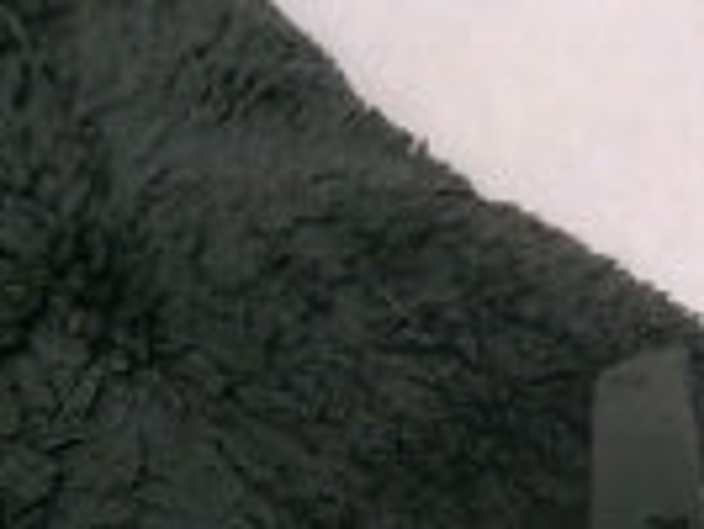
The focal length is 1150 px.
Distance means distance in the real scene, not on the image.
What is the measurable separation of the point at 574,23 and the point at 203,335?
99 millimetres

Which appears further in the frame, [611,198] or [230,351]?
[611,198]

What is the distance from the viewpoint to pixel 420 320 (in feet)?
0.34

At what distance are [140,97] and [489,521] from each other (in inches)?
2.18

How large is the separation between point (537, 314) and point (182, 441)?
0.03 m

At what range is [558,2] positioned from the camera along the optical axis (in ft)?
0.59

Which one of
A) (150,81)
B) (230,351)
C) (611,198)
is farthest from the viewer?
(611,198)

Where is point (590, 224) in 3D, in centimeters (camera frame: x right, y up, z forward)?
(3.3, 0.6, 16.0)

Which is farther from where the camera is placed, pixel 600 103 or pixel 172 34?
pixel 600 103

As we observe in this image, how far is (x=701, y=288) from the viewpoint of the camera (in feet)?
0.51

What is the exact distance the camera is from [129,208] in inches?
4.32

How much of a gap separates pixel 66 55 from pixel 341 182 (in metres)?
0.03

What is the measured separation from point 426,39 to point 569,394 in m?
0.09

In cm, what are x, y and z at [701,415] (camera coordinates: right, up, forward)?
(2.8, -1.2, 8.8)

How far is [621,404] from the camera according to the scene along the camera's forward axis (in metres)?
0.09

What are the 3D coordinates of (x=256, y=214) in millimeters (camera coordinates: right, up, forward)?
(-8, 4, 109)

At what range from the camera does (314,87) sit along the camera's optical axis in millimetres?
131

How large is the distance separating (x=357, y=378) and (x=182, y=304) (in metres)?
0.02

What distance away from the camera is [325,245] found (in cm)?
10.6

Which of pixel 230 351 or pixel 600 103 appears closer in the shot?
pixel 230 351

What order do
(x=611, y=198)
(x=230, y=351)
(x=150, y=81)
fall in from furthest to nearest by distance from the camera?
(x=611, y=198) > (x=150, y=81) > (x=230, y=351)

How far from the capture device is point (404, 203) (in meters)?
0.11

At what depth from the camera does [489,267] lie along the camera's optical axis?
10.1 centimetres
